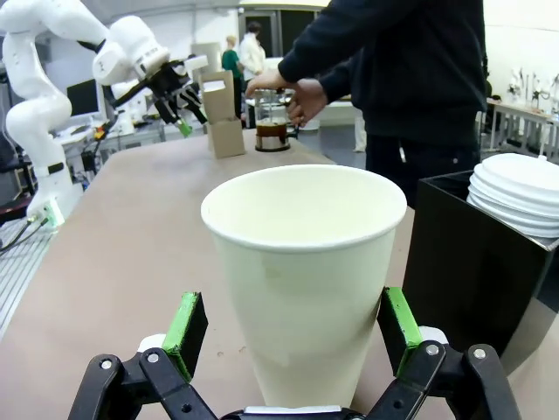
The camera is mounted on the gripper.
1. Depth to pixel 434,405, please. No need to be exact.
The camera is 7 in from pixel 434,405.
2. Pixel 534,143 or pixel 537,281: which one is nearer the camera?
Pixel 537,281 is the nearer one.
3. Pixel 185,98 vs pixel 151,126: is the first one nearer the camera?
Yes
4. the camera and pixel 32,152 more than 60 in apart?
No
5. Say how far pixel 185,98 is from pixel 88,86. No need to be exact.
They're about 106 in apart.
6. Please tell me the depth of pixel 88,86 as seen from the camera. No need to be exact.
That's 102 in.
